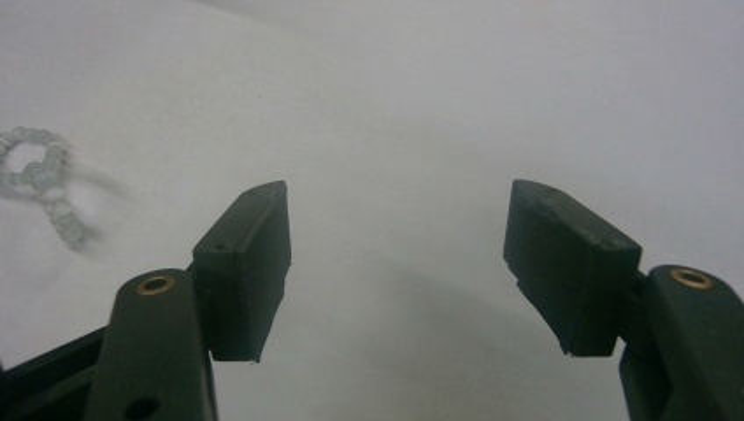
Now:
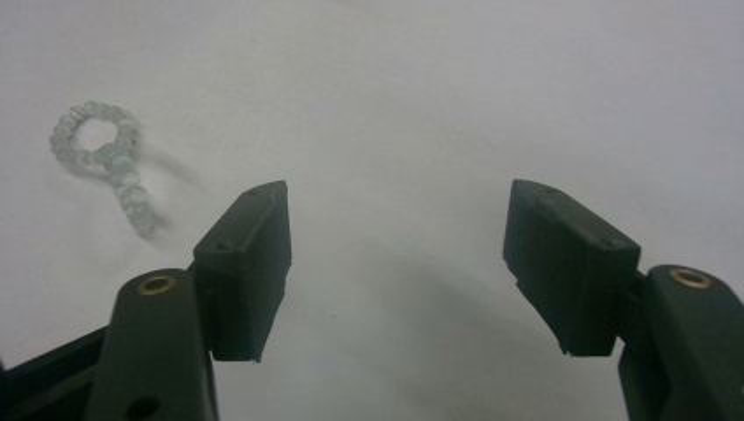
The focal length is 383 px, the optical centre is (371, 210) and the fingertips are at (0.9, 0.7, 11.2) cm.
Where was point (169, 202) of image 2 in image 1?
[99, 215]
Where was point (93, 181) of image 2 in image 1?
[24, 202]
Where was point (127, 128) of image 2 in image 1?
[56, 150]
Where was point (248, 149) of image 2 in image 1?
[177, 161]
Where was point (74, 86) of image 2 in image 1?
[4, 113]
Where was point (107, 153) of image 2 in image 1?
[30, 171]
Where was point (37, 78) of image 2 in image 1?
out of view
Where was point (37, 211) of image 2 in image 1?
out of view
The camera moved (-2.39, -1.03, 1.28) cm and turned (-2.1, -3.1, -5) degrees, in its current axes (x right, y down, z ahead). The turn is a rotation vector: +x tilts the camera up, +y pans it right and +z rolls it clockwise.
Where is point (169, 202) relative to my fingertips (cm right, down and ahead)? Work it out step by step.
Same point in image 1: (99, 215)
Lens distortion: small
Without the rotation = (99, 215) rotated by (2.1, 3.1, 5) degrees = (130, 179)
Disparity in x = 130 - 169 = -39 px
Pixels from centre = 130 - 371 = -241 px
Depth = (focal length * move right - pixels from centre * move ahead) / disparity = (383 * (-2.39) - (-241) * 1.28) / (-39) = (-915.37 - (-308.48)) / (-39) = -606.89 / (-39) = 15.6 cm
Right of the camera = (x - centre x) * depth / focal length = (169 - 371) * 15.6 / 383 = -8.2 cm
Down from the camera = (y - centre y) * depth / focal length = (202 - 210) * 15.6 / 383 = -0.3 cm
Offset = (right, down, depth) - fingertips = (-8.2, -0.3, 15.6) - (0.9, 0.7, 11.2) = (-9.1, -1.0, 4.4) cm
If I closed now, would that point be between the fingertips? no
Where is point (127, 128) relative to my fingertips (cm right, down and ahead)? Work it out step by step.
Same point in image 1: (56, 150)
Lens distortion: small
Without the rotation = (56, 150) rotated by (2.1, 3.1, 5) degrees = (94, 113)
Disparity in x = 94 - 127 = -33 px
Pixels from centre = 94 - 371 = -277 px
Depth = (focal length * move right - pixels from centre * move ahead) / disparity = (383 * (-2.39) - (-277) * 1.28) / (-33) = (-915.37 - (-354.56)) / (-33) = -560.81 / (-33) = 17.0 cm
Right of the camera ~ -11.0 cm
Down from the camera ~ -3.6 cm
Offset = (right, down, depth) - fingertips = (-11.0, -3.6, 17.0) - (0.9, 0.7, 11.2) = (-11.9, -4.3, 5.8) cm
If I closed now, would that point be between the fingertips? no
